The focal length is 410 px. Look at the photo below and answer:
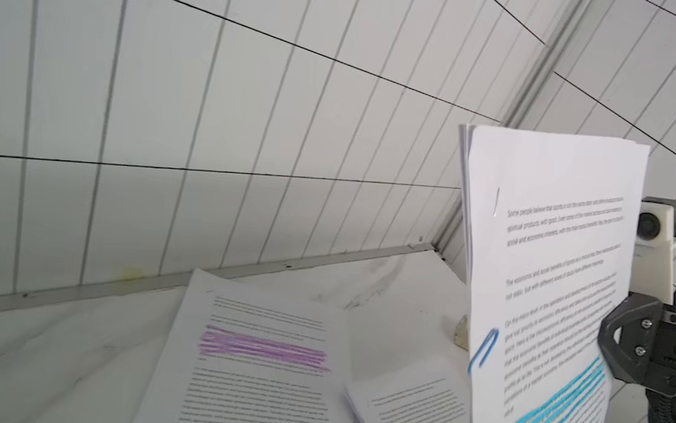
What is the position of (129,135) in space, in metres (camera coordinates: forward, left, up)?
(0.473, 0.195, 0.066)

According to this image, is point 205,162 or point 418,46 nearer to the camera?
point 205,162

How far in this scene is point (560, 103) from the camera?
725 mm

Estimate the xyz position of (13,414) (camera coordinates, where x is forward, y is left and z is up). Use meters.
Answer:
(0.385, 0.249, -0.153)

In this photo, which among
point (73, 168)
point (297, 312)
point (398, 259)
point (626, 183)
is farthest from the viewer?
point (398, 259)

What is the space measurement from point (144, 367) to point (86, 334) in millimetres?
62

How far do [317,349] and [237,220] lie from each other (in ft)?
0.649

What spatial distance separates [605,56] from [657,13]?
94mm

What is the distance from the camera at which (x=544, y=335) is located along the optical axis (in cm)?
18.2

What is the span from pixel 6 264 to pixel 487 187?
19.94 inches

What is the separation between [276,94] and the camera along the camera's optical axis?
53.0cm

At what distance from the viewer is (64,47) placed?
1.331 ft

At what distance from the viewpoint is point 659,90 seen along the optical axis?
1.962 ft

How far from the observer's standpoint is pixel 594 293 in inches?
8.78

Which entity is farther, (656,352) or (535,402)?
(656,352)

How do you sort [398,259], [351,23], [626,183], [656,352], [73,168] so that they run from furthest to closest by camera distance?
[398,259] > [351,23] > [73,168] > [656,352] > [626,183]

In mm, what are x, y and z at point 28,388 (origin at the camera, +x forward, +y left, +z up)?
(404, 249, -141)

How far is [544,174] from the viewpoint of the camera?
16.4cm

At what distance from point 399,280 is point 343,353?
235 millimetres

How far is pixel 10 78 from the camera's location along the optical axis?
402 millimetres

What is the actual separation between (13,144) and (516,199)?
17.15 inches

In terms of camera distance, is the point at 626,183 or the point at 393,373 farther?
the point at 393,373

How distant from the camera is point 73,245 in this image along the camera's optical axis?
51.2 centimetres
